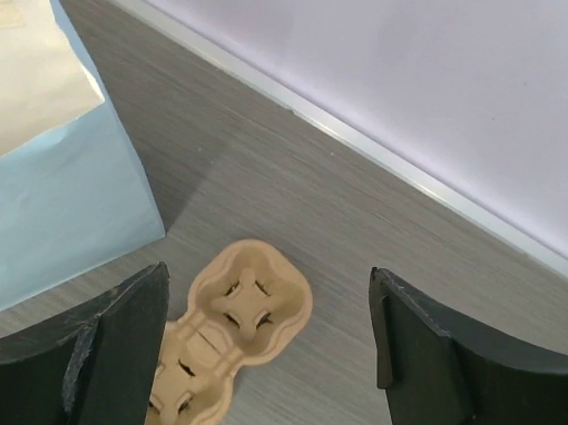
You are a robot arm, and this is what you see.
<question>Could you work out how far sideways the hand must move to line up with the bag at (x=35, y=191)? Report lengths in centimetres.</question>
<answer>left 13.8 centimetres</answer>
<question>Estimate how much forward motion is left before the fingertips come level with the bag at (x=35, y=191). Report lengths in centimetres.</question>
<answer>9.4 centimetres</answer>
